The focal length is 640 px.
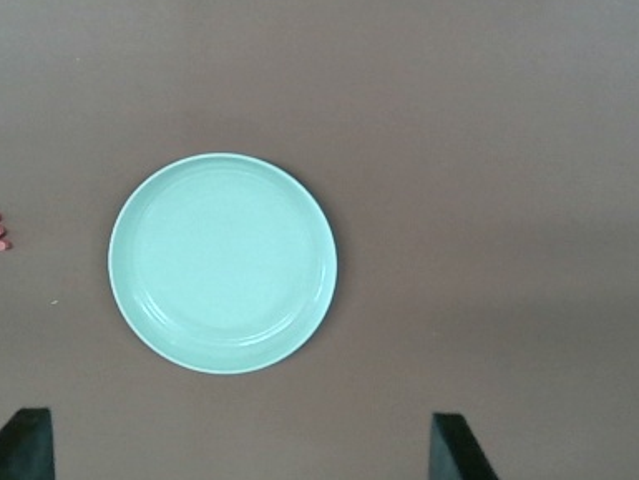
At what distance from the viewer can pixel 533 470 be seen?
0.64m

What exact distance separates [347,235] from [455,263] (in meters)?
0.10

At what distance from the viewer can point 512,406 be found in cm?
61.9

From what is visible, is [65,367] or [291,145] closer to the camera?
[291,145]

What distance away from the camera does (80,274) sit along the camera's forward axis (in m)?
0.59

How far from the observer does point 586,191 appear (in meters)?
0.57

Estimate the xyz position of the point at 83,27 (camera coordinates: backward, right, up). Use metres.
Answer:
(-0.532, -0.203, 0.183)

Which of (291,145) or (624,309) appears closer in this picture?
(291,145)

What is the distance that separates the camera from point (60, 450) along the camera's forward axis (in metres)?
0.63

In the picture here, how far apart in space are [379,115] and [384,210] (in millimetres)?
84

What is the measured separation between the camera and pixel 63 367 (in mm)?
607

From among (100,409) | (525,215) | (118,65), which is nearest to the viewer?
(118,65)

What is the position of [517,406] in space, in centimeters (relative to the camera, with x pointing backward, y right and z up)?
(-61.9, 18.3, -15.4)

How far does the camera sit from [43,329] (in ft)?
1.96

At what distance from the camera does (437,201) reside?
0.57 m

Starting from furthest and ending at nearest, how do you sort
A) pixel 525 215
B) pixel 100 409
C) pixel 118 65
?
pixel 100 409, pixel 525 215, pixel 118 65

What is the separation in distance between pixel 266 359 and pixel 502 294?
0.22m

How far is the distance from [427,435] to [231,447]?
0.19 metres

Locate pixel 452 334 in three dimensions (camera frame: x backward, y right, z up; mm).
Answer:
(-602, 121, -86)

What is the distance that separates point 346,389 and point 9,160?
0.37 meters

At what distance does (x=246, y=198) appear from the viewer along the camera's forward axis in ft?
1.84

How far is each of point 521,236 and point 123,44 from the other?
38.8 cm
